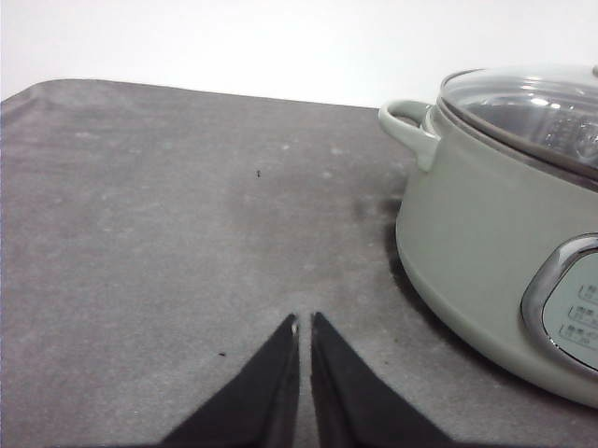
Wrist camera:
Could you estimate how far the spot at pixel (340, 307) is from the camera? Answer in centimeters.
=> 30.4cm.
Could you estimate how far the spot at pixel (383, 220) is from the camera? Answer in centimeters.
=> 41.4cm.
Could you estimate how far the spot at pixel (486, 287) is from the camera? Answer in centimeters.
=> 24.0cm.
